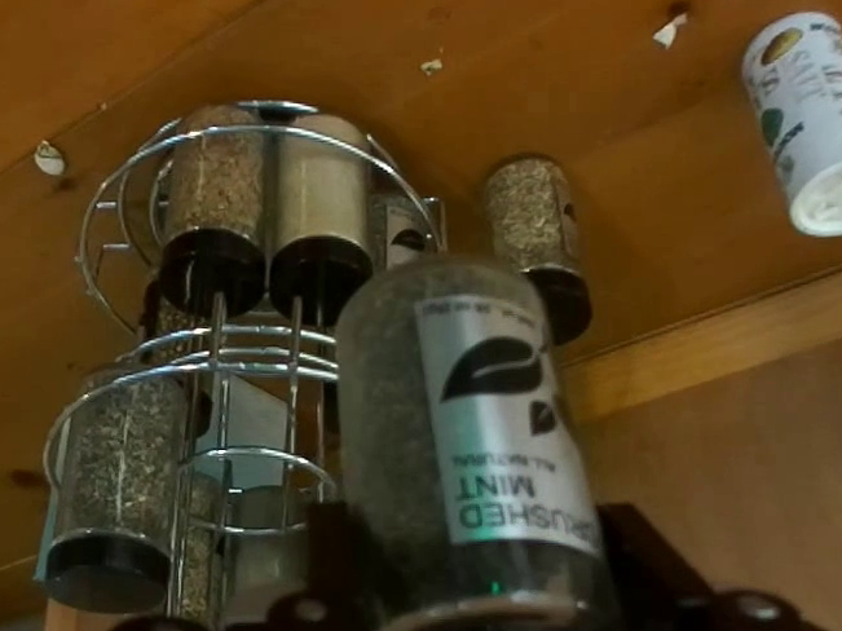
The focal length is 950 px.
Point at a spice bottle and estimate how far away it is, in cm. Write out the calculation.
Position in the image: (211, 267)
Endpoints: (164, 224), (261, 224)
Size in pixels = 261 − 164 = 97 px
Physical size ≈ 4.0 cm
Depth = focal length × physical size ÷ size in pixels = 950 × 4.0 ÷ 97 = 39.2 cm
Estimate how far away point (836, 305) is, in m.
0.515
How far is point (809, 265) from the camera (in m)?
0.522
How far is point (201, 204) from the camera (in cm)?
38.6
